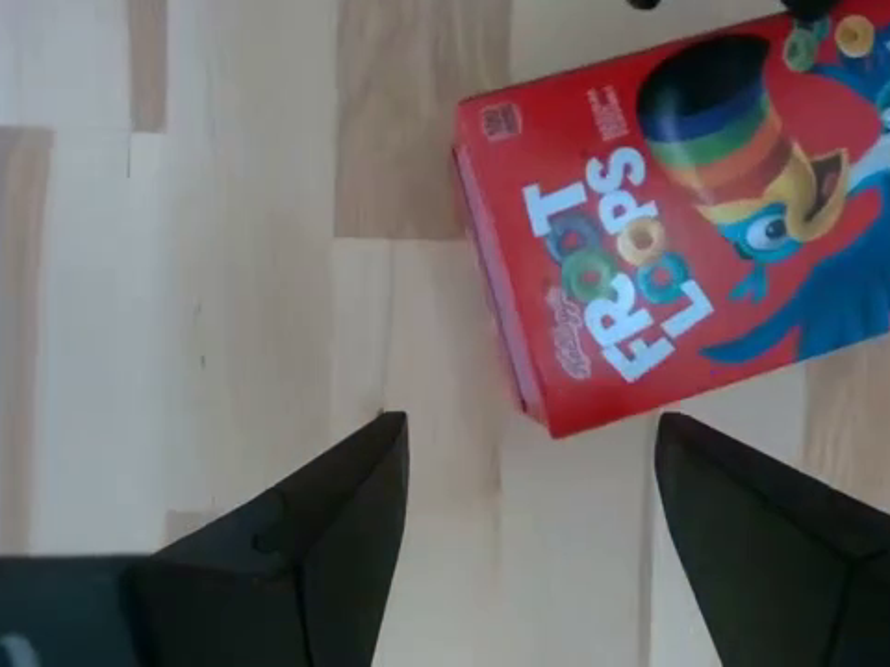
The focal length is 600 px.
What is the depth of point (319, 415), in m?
0.16
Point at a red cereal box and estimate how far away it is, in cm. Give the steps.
Pixel: (755, 193)
Opposite edges: (711, 34), (800, 359)
Apparent size = sqrt((800 - 711)^2 + (359 - 34)^2) = 337 px
Actual size ≈ 7.2 cm
Distance = focal length * actual size / apparent size = 600 * 7.2 / 337 = 12.8 cm
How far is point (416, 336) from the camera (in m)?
0.16
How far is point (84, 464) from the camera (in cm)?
15.6
